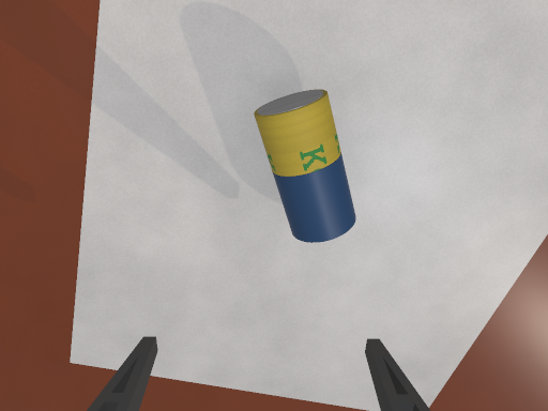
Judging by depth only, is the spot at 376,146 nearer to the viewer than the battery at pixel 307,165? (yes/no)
No

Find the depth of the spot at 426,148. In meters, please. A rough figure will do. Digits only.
0.15

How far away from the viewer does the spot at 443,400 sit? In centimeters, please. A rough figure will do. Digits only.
22

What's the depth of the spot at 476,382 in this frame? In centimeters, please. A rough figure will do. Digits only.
22

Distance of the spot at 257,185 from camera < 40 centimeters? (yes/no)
Yes

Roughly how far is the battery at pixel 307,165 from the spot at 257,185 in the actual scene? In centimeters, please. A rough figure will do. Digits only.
4

